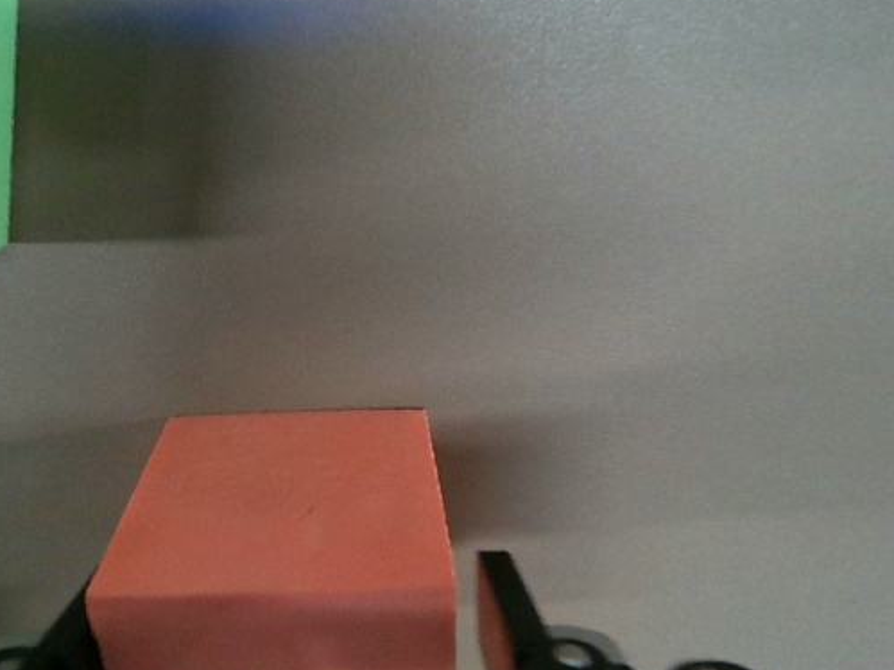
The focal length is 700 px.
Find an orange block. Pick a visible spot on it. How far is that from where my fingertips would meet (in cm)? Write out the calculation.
Where the fingertips would meet: pixel (309, 572), depth: about 16.4 cm
Orange block: pixel (273, 586), depth: about 11.4 cm
Forward = object depth - fingertip depth = 11.4 - 16.4 = -5.0 cm
Right of the fingertips: about -0.3 cm
Down from the fingertips: about -1.6 cm
Distance = sqrt(forward^2 + right^2 + down^2) = sqrt((-5.0)^2 + (-0.3)^2 + (-1.6)^2) = 5.3 cm
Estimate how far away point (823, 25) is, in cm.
13.0
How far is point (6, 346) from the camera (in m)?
0.16
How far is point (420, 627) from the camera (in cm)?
11.4
